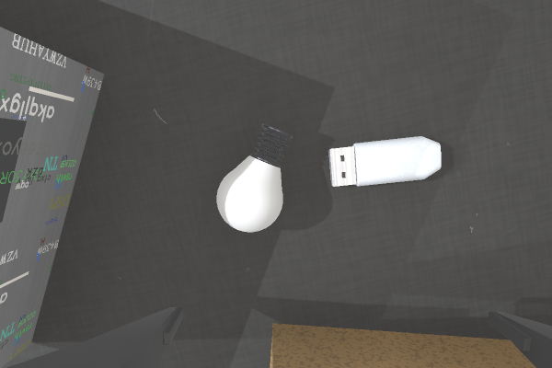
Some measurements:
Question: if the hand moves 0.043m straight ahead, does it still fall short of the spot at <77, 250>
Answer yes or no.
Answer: No

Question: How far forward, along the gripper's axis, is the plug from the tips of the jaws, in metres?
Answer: 0.016m

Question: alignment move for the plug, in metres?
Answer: 0.019m right, 0.053m up

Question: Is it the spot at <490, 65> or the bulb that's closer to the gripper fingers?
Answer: The bulb

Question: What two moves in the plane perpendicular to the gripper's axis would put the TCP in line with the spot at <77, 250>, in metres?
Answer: 0.101m left, 0.016m up

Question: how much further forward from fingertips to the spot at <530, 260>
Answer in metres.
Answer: 0.023m

